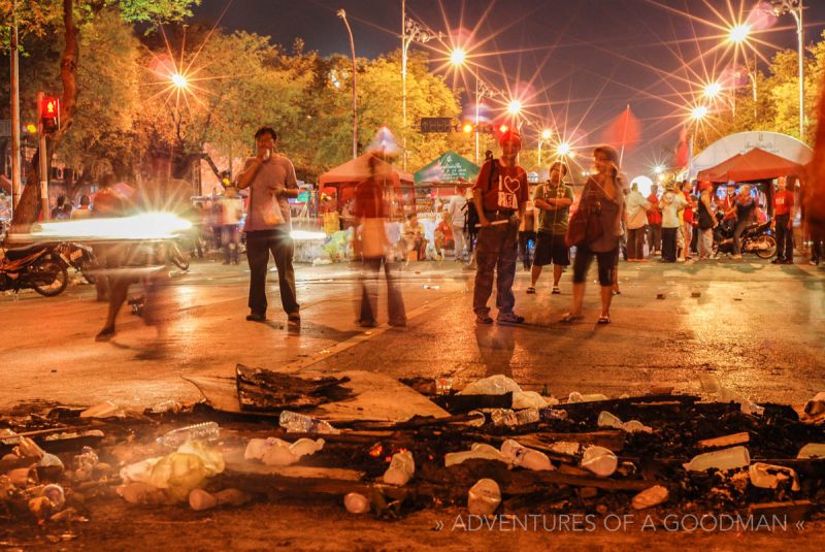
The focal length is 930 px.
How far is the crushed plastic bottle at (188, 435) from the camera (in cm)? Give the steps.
Edges: (156, 441), (220, 429)
Physical size ≈ 32.9 cm
Size in the image = √((220 − 156)² + (441 − 429)²) = 65 px
Depth = focal length × physical size / size in the image = 930 × 32.9 / 65 = 470.7 cm
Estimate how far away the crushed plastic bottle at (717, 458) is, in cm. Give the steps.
Edges: (683, 467), (749, 454)
Physical size ≈ 29.4 cm
Size in the image = √((749 − 683)² + (467 − 454)²) = 67 px
Depth = focal length × physical size / size in the image = 930 × 29.4 / 67 = 408.1 cm
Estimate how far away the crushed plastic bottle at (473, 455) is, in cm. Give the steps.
Edges: (444, 460), (511, 459)
Physical size ≈ 29.7 cm
Size in the image = √((511 − 444)² + (460 − 459)²) = 67 px
Depth = focal length × physical size / size in the image = 930 × 29.7 / 67 = 412.3 cm
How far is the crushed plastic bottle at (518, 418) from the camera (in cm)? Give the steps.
Edges: (490, 418), (540, 417)
Physical size ≈ 26.9 cm
Size in the image = √((540 − 490)² + (418 − 417)²) = 50 px
Depth = focal length × physical size / size in the image = 930 × 26.9 / 50 = 500.3 cm
